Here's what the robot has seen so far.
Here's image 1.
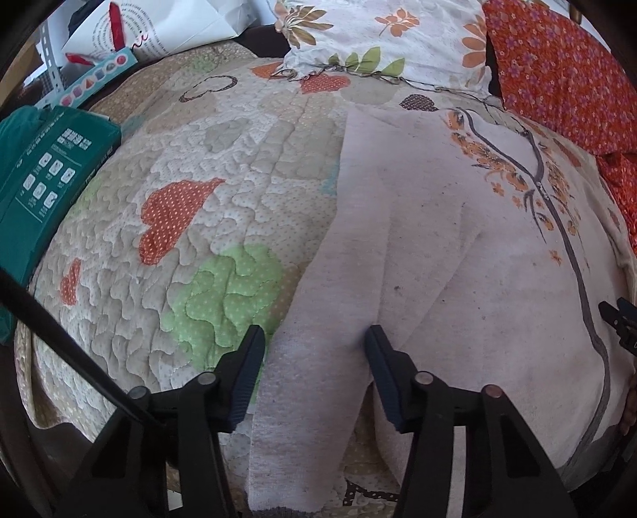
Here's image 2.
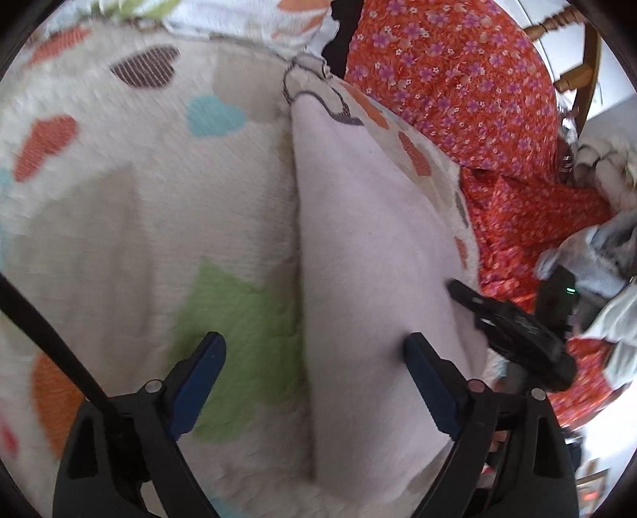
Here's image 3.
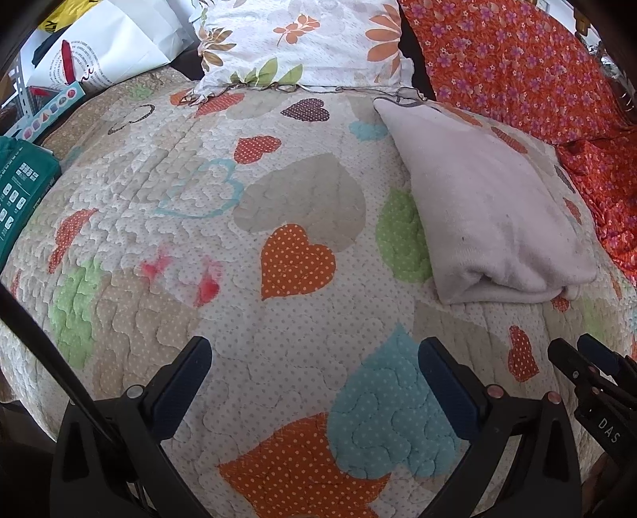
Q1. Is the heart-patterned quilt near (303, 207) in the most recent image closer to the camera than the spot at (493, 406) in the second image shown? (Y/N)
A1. N.

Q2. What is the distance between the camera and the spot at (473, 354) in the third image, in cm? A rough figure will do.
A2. Roughly 13 centimeters.

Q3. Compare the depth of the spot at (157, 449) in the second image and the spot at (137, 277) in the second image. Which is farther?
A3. The spot at (137, 277) in the second image.

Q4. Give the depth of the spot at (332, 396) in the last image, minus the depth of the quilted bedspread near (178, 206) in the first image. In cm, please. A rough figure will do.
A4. -6 centimeters.

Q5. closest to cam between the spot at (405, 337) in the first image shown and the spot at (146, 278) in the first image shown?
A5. The spot at (405, 337) in the first image shown.

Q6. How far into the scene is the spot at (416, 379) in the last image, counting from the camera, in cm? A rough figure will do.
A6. Roughly 13 centimeters.

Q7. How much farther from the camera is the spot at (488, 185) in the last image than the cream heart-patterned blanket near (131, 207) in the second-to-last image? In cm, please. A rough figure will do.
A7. 5 centimeters.

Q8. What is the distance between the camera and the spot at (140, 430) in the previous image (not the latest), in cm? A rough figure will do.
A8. Roughly 4 centimeters.

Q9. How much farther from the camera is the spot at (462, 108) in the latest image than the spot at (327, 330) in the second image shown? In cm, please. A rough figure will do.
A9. 29 centimeters.

